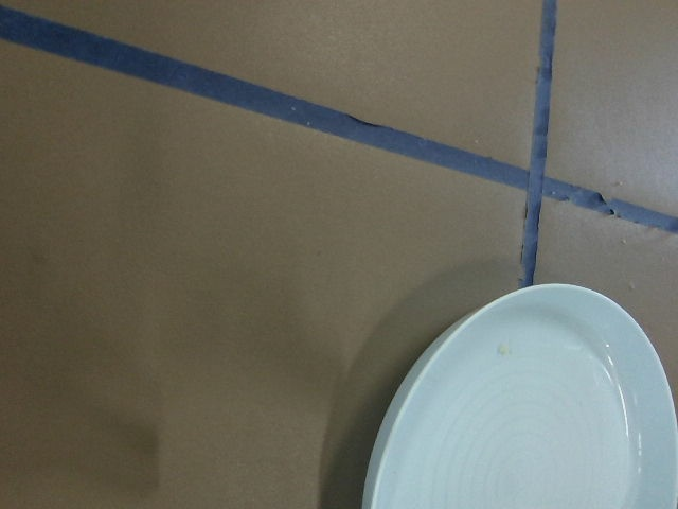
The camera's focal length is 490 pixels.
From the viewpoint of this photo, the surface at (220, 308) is 16.7 centimeters away.
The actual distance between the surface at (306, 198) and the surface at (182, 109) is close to 5.2 centimeters.
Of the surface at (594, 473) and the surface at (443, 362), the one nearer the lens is the surface at (443, 362).
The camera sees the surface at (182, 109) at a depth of 16.3 centimeters.
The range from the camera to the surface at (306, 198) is 18.2 centimeters.
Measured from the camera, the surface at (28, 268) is 14.2 centimeters away.
